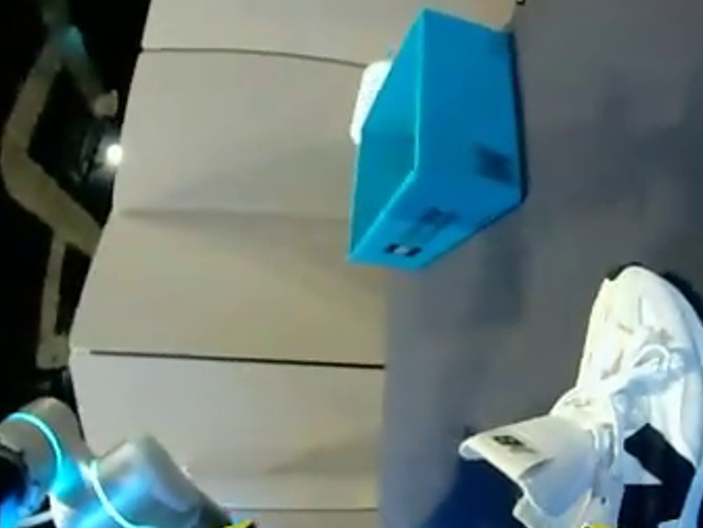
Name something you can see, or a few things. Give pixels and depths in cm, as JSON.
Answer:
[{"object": "shoe", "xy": [611, 464], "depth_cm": 19.7}]

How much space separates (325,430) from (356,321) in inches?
18.80

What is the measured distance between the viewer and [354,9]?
188.1cm

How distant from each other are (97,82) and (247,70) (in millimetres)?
4455

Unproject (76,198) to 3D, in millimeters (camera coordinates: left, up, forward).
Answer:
(3787, 1131, 5218)

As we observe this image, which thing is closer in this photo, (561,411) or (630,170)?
(561,411)

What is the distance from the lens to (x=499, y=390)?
0.50 m

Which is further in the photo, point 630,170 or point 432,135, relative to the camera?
point 432,135

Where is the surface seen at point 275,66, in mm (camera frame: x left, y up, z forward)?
(387, 964, 1959)

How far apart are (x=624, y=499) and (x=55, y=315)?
6388mm

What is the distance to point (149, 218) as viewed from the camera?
193.9 centimetres

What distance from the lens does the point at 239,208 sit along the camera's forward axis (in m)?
2.03

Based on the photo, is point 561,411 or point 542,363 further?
point 542,363

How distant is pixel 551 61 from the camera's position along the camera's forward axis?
47.5cm

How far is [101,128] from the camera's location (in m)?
5.10

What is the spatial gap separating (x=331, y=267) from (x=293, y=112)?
0.77 metres

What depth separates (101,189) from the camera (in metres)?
5.31

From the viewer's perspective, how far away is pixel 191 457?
5.582 feet
